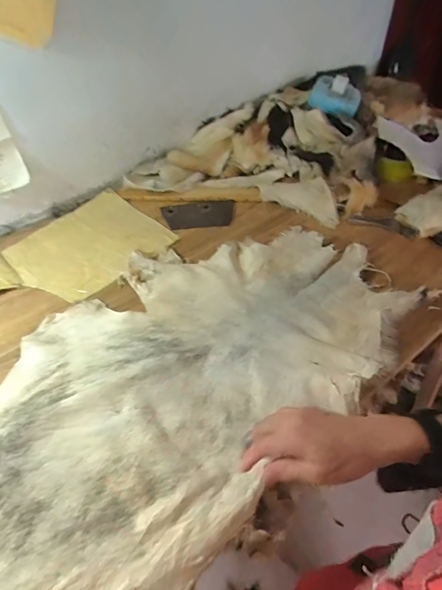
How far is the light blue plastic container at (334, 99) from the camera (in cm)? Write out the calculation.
Endpoints: (313, 86), (360, 104)
Actual size ~ 13.1 cm
Size in pixels = sqrt((360 - 313)**2 + (104 - 86)**2) = 50 px
Focal length ~ 380 px
Distance from the camera = focal length * actual size / size in pixels = 380 * 13.1 / 50 = 99.6 cm
